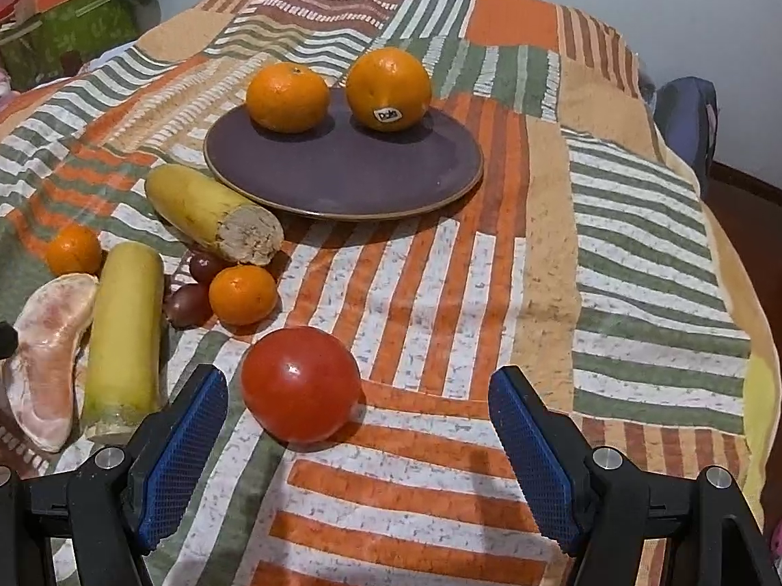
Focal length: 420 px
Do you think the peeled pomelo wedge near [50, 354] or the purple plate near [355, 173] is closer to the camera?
The peeled pomelo wedge.
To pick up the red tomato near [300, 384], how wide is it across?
1.8 inches.
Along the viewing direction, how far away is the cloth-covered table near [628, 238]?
9.3 inches.
